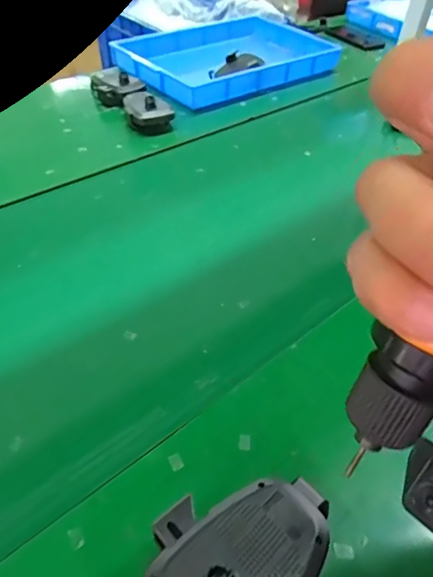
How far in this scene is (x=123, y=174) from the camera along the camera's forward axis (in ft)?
2.08

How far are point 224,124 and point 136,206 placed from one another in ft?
0.82

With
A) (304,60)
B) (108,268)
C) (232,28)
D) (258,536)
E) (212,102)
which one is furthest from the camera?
(232,28)

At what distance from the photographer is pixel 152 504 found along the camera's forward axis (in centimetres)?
30.9

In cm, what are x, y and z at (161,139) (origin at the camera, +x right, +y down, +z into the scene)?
(-9.0, -24.2, 71.0)

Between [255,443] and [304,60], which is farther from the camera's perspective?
[304,60]

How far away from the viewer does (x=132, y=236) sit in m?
0.62

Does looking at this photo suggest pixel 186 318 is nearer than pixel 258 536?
No

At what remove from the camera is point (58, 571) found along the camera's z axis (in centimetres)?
28.0

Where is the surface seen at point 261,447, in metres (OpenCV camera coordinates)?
(0.035, 0.124, 0.340)

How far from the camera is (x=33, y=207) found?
581 mm

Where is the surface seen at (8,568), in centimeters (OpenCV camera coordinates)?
(-13.2, 17.9, 27.9)

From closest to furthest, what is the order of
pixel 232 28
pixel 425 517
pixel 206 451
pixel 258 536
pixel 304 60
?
pixel 425 517 < pixel 258 536 < pixel 206 451 < pixel 304 60 < pixel 232 28

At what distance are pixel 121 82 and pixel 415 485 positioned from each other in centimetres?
79.0

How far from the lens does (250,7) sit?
4.105 feet

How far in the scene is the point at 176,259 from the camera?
2.091 ft

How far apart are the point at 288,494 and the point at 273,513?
0.050 feet

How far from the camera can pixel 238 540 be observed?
0.765ft

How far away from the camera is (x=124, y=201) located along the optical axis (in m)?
0.61

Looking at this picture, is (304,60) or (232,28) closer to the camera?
(304,60)

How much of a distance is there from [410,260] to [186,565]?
198 millimetres

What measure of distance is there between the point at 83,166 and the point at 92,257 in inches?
5.24

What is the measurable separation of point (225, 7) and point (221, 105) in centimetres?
71.9
